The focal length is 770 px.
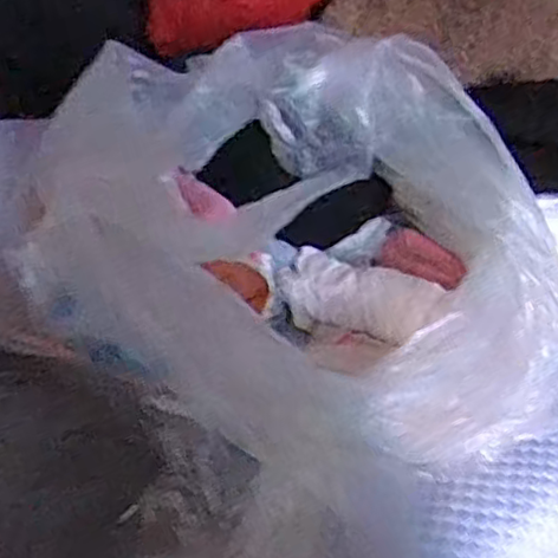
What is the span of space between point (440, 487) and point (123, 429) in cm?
28.6

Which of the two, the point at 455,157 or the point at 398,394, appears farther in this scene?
the point at 455,157

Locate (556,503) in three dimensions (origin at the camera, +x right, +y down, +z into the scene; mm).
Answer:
(240, 194, 652)

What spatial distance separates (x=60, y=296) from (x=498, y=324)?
0.35 metres

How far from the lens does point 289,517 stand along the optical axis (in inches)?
22.38

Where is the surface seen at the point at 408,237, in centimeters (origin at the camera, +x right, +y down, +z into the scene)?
(14.1, -4.5, 84.0)

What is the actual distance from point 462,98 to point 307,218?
214 mm

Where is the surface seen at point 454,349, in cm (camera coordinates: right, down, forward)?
(14.8, 5.9, 64.4)

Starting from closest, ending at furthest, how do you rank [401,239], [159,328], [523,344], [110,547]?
[110,547] < [159,328] < [523,344] < [401,239]

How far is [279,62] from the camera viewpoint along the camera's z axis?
0.71 m

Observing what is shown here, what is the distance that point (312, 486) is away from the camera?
57.8cm

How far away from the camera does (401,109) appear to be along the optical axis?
719 mm

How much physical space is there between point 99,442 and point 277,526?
0.516 feet

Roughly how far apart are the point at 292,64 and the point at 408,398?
316 millimetres

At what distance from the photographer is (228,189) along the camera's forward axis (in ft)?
2.91

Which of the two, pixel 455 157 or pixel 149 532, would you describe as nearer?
pixel 149 532

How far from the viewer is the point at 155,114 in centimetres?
69.4

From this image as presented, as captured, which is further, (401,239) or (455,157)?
(401,239)

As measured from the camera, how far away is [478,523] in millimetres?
622

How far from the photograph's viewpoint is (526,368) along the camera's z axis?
64.5 centimetres

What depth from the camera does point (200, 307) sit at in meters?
0.59

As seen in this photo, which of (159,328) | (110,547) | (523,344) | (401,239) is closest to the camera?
(110,547)

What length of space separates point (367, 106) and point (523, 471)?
34.8 centimetres
